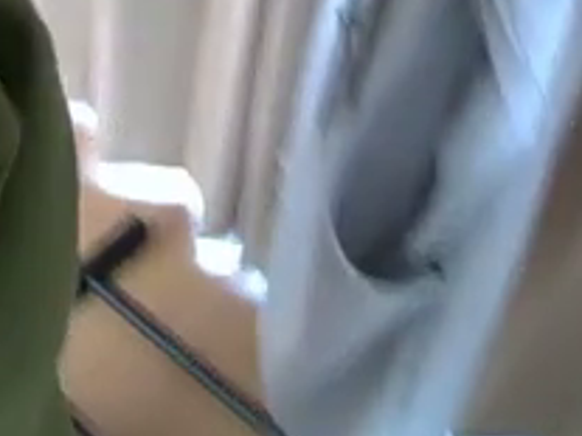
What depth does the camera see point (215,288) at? Estimated at 124 centimetres.
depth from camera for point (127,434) Point (127,434) sits about 113 centimetres away.
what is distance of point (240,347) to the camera The depth is 120 centimetres.
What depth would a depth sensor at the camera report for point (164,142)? 125 centimetres or so.
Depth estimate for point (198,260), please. 126 centimetres or so.
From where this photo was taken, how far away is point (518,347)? About 110 centimetres.
